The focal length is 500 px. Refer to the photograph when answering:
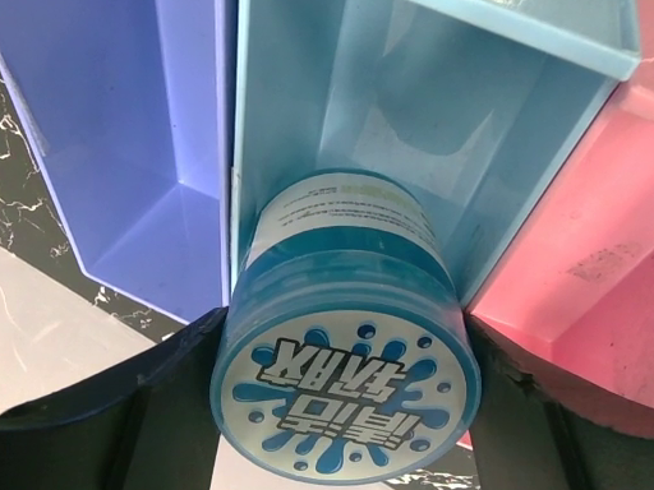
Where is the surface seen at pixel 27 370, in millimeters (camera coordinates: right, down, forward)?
(-231, 98, 394)

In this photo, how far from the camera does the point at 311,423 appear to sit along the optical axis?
0.116 meters

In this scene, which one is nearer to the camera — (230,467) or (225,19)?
(225,19)

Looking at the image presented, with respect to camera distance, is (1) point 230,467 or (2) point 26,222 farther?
(1) point 230,467

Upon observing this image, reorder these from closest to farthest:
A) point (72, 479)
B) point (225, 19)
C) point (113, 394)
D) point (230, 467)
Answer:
point (72, 479), point (113, 394), point (225, 19), point (230, 467)

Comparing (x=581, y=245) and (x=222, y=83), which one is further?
(x=581, y=245)

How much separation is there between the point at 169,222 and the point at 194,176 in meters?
0.026

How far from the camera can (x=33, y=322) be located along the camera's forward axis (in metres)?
0.410

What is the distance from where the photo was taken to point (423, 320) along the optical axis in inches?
3.93

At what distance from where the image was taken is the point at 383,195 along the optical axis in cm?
13.6

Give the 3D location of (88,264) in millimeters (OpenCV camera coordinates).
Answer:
(-100, 8, 214)

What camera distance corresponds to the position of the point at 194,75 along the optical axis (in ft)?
0.681

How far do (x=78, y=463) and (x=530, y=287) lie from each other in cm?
20.4

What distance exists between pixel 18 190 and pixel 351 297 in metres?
0.325

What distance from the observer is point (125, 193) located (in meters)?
0.220

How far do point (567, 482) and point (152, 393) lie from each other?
0.068 m

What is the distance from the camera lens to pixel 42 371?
15.67 inches

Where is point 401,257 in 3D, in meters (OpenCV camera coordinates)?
(0.017, 0.003, 0.114)

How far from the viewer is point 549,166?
0.352 feet

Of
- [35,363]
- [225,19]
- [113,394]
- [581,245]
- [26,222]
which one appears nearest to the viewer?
[113,394]

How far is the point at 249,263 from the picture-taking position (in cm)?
12.9

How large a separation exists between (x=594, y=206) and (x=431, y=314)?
0.116 m

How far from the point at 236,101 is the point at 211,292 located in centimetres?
12.0
